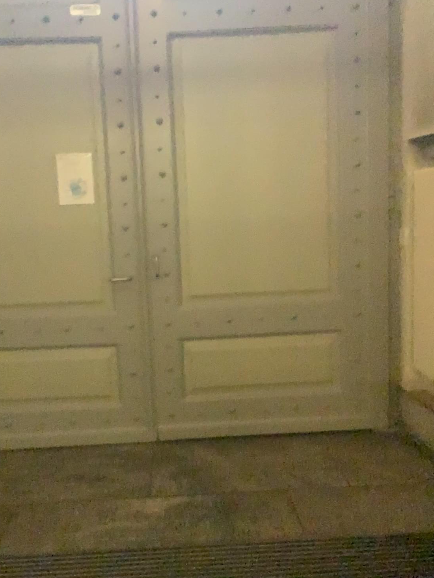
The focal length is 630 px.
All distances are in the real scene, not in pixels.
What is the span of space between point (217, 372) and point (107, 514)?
1.22 metres

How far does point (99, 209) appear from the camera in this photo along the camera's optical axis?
12.5ft

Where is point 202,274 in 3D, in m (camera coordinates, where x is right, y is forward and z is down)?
(-0.09, 3.91, -0.09)

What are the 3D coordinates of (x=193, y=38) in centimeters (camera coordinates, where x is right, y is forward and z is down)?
(-14, 371, -148)

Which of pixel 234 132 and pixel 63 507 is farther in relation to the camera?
pixel 234 132

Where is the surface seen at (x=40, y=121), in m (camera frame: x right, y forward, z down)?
(-1.05, 3.72, -1.00)

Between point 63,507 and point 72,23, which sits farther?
point 72,23

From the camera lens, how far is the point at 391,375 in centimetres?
404

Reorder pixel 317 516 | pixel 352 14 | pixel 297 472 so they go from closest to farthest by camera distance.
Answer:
1. pixel 317 516
2. pixel 297 472
3. pixel 352 14

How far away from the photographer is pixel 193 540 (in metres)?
2.82

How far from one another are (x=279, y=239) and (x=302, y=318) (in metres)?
0.52

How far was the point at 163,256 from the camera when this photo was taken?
387cm

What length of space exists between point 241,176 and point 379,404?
168 cm

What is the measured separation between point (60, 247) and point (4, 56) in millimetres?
1171

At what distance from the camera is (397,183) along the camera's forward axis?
3.87 meters

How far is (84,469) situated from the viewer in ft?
11.7

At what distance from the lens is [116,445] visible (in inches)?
154

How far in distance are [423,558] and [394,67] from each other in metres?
2.70

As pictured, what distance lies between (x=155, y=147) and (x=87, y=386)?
154 cm

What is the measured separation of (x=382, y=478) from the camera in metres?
3.37

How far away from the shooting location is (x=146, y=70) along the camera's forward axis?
146 inches

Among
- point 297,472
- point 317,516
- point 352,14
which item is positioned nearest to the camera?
point 317,516

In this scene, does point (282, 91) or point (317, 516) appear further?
point (282, 91)
